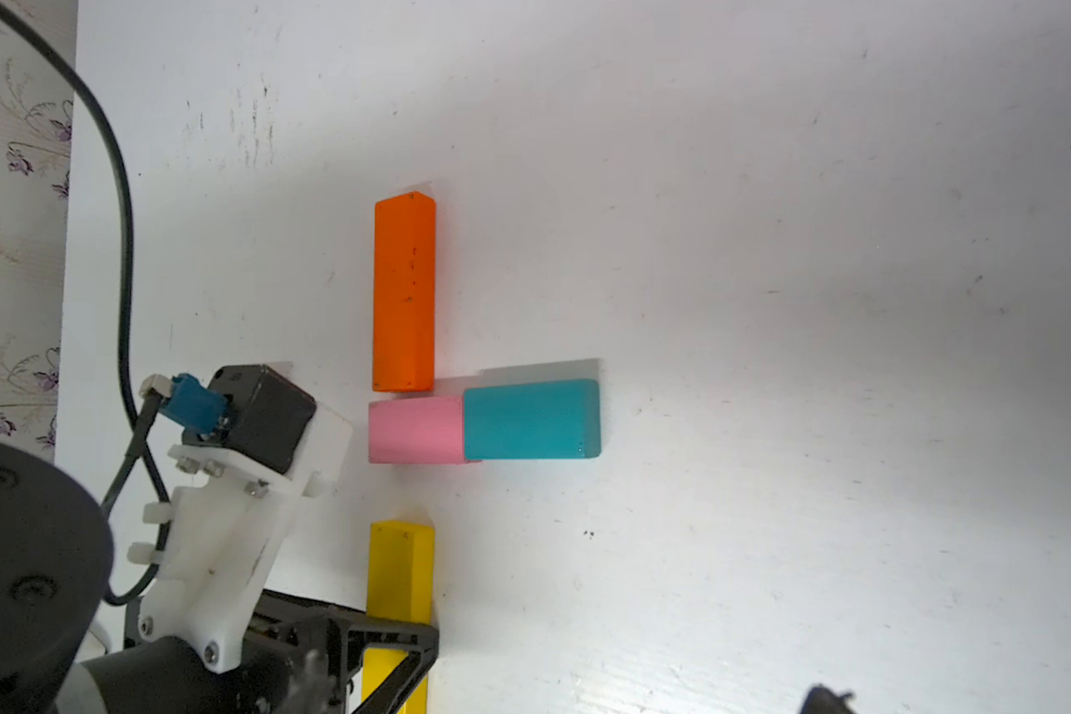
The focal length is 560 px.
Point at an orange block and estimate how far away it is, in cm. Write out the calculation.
Location: (406, 217)
Endpoints: (403, 392), (404, 195)
Apparent size = √((404 − 403)² + (392 − 195)²) = 197 px
True size ≈ 8.7 cm
Distance = focal length × true size / apparent size = 560 × 8.7 / 197 = 24.7 cm
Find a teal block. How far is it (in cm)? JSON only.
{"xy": [523, 421], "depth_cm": 22.5}
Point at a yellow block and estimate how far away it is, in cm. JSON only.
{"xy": [400, 542], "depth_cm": 25.8}
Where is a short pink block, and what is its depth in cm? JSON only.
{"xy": [417, 428], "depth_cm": 25.2}
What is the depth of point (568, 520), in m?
0.228
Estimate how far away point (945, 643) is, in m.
0.167
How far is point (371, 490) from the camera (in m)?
0.282
